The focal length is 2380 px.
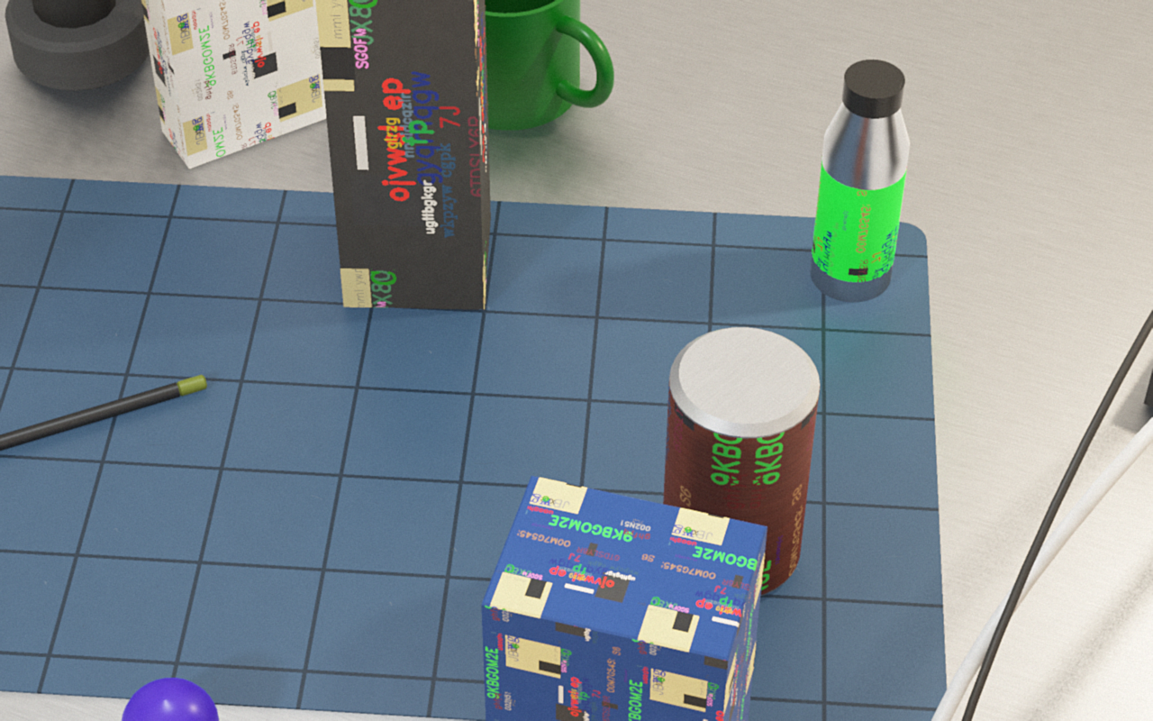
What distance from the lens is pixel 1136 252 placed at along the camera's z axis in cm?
127.6

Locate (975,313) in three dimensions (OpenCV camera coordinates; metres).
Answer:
(0.209, -0.025, 1.244)

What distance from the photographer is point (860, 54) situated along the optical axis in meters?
1.39

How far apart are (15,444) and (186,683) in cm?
20.1

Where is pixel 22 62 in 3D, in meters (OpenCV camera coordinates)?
(-0.317, -0.170, 1.360)

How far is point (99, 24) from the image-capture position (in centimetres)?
135.0

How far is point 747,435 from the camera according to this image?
1.02m

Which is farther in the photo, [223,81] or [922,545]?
[223,81]

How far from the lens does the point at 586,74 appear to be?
54.22 inches

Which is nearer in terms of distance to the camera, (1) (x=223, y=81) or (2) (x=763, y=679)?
(2) (x=763, y=679)

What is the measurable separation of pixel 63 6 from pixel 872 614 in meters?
0.58

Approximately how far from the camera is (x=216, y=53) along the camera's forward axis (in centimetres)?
127.5

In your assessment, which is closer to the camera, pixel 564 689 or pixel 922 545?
pixel 564 689

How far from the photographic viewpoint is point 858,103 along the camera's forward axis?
1.16m

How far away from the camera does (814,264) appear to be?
124.8 cm

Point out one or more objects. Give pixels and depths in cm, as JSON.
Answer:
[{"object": "mug", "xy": [540, 62], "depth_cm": 131.3}]

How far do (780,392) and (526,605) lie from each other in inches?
7.75

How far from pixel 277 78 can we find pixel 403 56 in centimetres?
20.7
